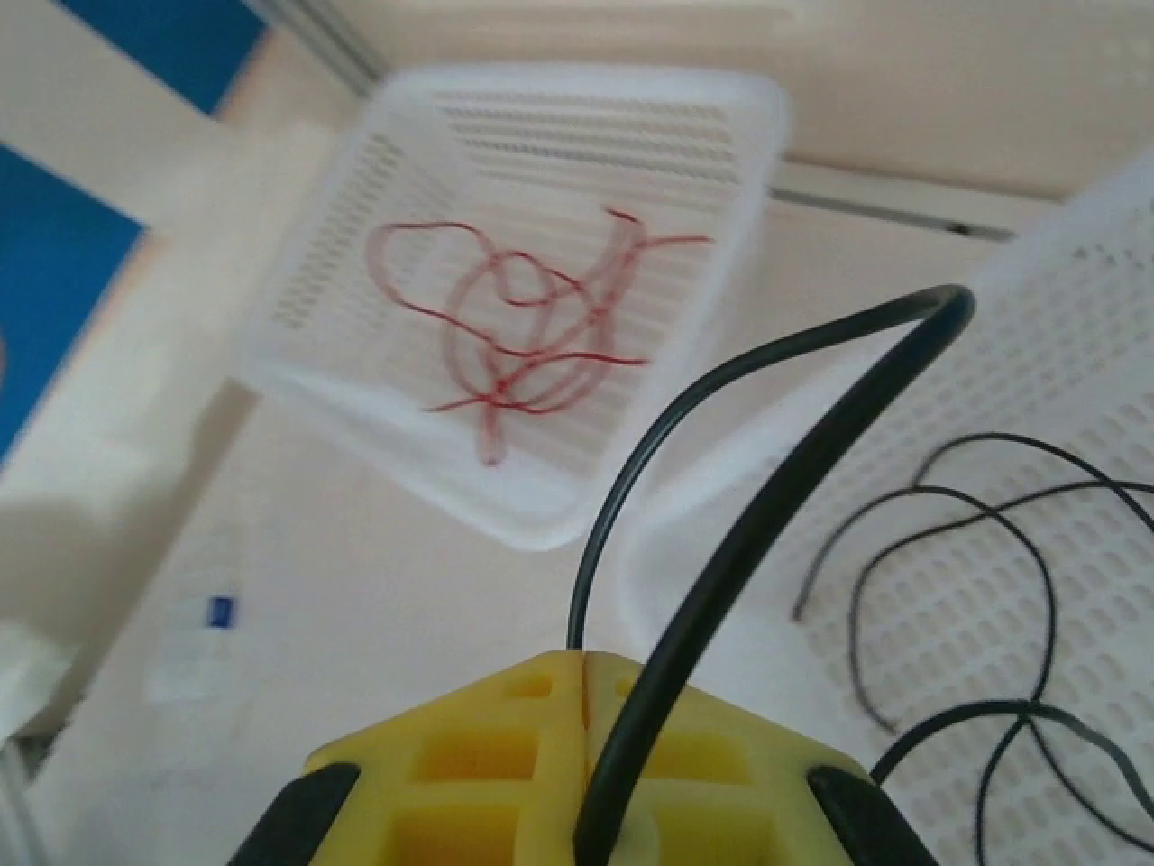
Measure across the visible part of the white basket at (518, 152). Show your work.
Real span ≈ 26.6 cm
Edges: (395, 477), (631, 67)
Apparent span = √((631 - 395)² + (477 - 67)²) = 473 px
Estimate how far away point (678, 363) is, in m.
0.319
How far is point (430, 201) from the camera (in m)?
0.574
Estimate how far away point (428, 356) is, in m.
0.548
